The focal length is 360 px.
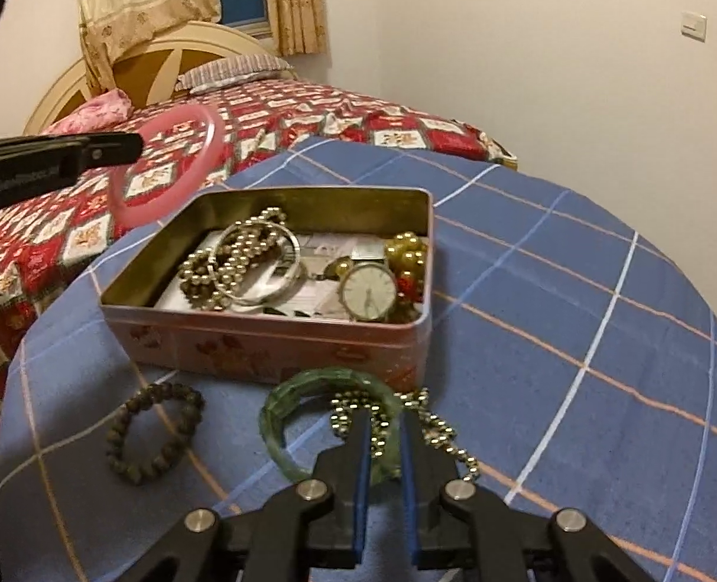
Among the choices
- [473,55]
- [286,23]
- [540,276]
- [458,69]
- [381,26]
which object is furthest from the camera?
[381,26]

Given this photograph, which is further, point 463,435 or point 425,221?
point 425,221

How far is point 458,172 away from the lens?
0.388 metres

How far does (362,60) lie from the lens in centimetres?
218.1

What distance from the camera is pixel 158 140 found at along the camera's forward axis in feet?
2.528

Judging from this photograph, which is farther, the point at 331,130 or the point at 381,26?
the point at 381,26

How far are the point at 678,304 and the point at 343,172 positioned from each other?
357 millimetres

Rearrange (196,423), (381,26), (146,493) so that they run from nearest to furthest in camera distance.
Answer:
(146,493)
(196,423)
(381,26)

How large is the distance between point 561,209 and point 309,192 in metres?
0.250

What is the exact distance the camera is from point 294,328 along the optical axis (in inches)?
6.31

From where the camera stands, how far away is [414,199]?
0.877 ft

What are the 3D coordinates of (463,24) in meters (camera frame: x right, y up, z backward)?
(0.493, 1.372, -1.413)

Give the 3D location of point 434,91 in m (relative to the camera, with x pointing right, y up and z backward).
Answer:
(0.418, 1.170, -1.839)

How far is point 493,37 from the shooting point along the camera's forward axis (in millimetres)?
1290

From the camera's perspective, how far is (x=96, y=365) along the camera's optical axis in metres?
0.200

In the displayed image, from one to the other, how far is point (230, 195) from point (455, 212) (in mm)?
203

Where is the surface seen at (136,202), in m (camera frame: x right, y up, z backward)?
(-0.313, 0.131, -0.431)

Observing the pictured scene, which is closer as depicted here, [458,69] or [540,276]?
[540,276]

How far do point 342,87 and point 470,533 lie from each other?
267.5 cm

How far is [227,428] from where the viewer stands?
168 mm

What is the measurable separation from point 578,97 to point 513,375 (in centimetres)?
140.0

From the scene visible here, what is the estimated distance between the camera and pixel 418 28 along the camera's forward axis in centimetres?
172.1

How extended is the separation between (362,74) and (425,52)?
62.3cm
